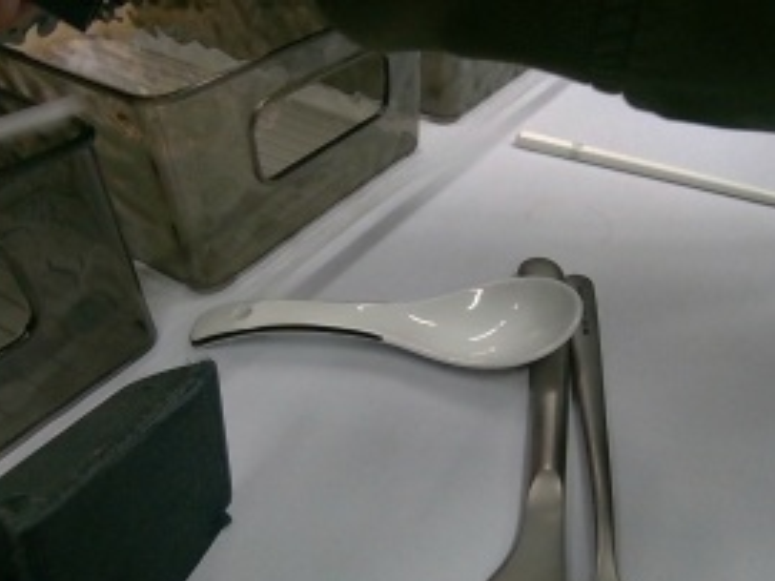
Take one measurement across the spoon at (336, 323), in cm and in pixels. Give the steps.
Actual span ~ 13.5 cm
Edges: (195, 323), (579, 323)
Span in the image = 579 - 195 = 384 px
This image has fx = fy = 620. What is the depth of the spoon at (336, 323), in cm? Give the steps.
Distance from the camera = focal length * actual span / span in the image = 620 * 13.5 / 384 = 21.8 cm
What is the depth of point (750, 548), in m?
0.177
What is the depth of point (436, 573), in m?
0.165
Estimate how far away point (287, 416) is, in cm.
19.8
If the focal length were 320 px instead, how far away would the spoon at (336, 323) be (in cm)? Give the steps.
Distance from the camera = focal length * actual span / span in the image = 320 * 13.5 / 384 = 11.2 cm
